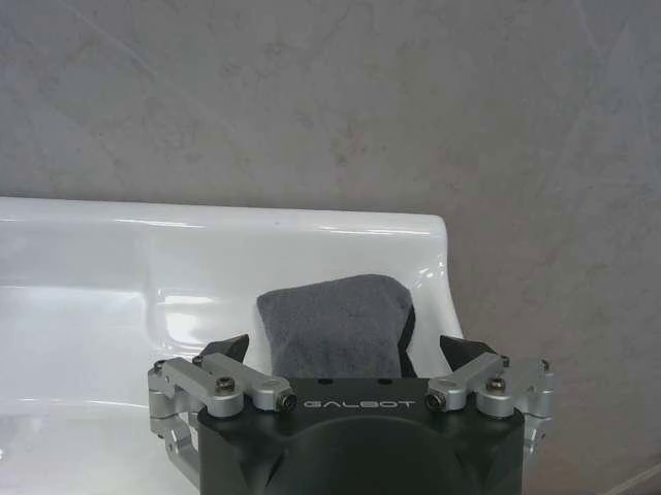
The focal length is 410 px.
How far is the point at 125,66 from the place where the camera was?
0.23 m

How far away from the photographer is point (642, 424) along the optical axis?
60.1 centimetres

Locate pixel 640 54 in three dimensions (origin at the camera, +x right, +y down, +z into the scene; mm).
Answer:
(190, -118, 240)

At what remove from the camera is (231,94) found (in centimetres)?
24.3

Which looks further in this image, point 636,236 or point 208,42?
point 636,236

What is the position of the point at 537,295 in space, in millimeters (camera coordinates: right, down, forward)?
(212, 45, 397)

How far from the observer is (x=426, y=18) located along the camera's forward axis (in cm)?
22.0

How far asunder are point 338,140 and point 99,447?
0.25m

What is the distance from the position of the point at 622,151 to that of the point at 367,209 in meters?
0.19

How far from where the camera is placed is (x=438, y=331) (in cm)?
26.2

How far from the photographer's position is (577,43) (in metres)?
0.23

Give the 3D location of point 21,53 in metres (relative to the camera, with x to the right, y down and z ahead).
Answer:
(-0.168, -0.110, 0.221)

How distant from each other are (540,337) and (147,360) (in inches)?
15.88

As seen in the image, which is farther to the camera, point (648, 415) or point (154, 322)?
point (648, 415)

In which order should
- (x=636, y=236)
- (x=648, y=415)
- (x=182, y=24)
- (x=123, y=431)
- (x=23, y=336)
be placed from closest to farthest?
(x=182, y=24), (x=123, y=431), (x=23, y=336), (x=636, y=236), (x=648, y=415)

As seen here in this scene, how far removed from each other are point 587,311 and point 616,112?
23.5 centimetres

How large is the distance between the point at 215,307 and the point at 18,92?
0.583 ft

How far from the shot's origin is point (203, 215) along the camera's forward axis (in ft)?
0.95

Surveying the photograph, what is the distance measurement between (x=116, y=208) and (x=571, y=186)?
0.34m

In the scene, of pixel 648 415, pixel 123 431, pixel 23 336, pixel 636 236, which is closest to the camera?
pixel 123 431

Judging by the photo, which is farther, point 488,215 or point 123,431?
point 488,215

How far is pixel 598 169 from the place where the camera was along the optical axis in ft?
0.97

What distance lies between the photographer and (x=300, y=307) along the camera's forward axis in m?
0.26
